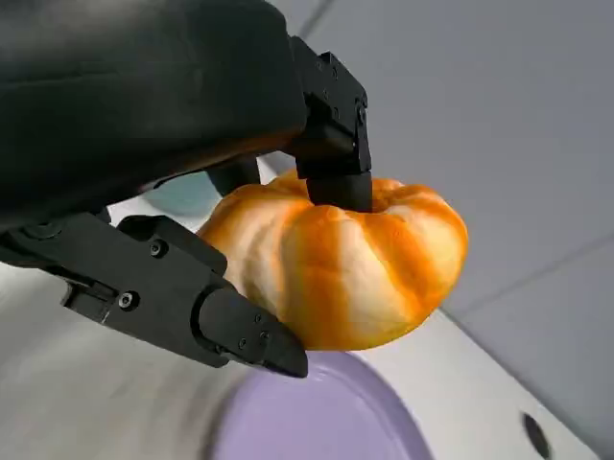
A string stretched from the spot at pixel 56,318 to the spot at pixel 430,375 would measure 13 inches.
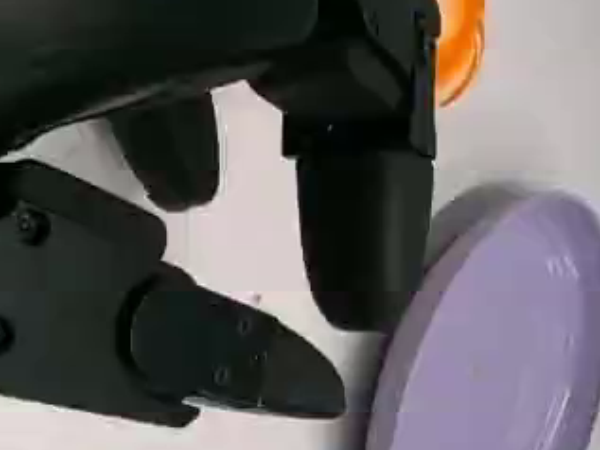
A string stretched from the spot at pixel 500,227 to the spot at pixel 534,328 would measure 3 inches.
